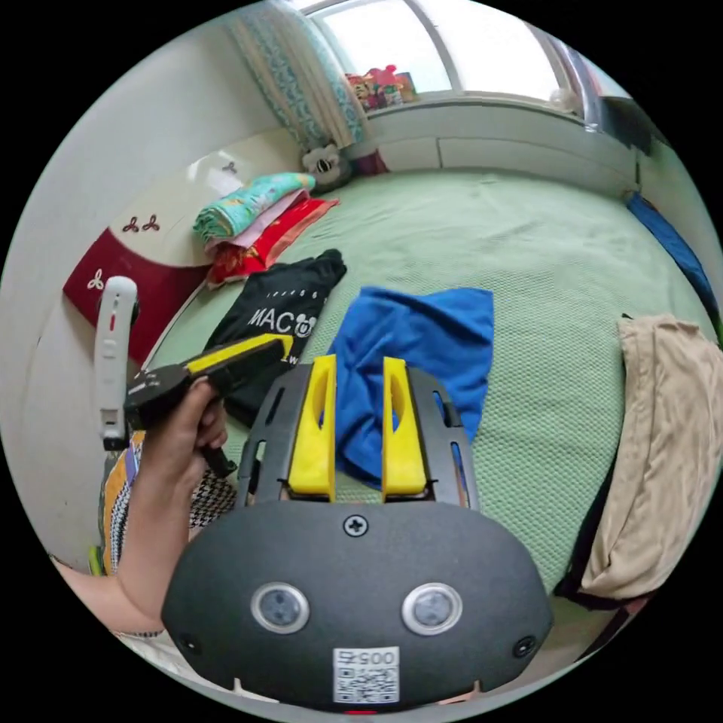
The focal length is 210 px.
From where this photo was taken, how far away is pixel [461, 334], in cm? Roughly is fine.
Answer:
29 cm.
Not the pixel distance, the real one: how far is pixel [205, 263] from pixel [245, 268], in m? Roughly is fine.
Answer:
0.36 m.
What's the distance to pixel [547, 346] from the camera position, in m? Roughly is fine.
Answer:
0.25 m.
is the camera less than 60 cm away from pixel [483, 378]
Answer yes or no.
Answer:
Yes.
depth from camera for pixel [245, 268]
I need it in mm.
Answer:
701 mm.
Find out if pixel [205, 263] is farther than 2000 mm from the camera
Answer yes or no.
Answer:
No.
